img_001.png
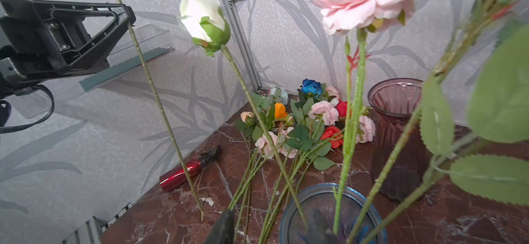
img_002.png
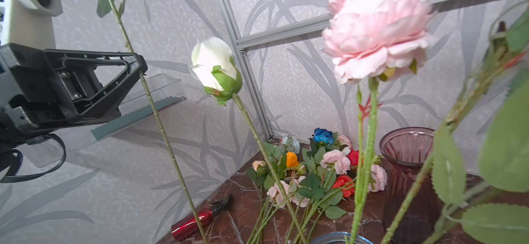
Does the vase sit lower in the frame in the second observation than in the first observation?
yes
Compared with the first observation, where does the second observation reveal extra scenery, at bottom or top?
top
